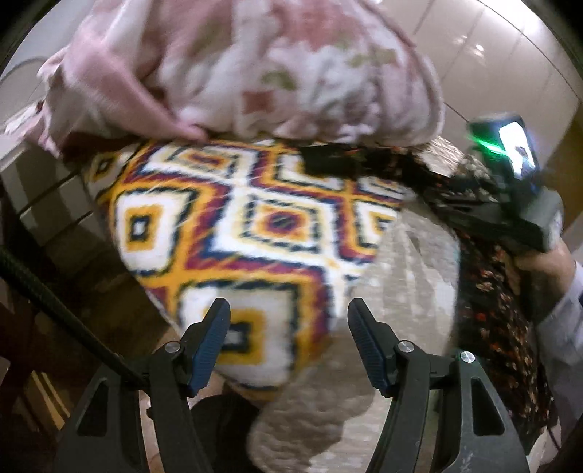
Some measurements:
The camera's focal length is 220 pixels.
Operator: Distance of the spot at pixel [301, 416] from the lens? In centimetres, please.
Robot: 12.4 cm
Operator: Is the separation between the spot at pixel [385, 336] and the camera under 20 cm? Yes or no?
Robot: yes
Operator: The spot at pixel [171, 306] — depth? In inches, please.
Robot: 5.9 in
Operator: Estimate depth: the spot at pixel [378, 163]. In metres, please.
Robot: 0.301 m
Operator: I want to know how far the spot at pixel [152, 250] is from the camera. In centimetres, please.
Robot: 16.1 cm
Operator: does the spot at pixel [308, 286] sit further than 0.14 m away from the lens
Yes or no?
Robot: yes
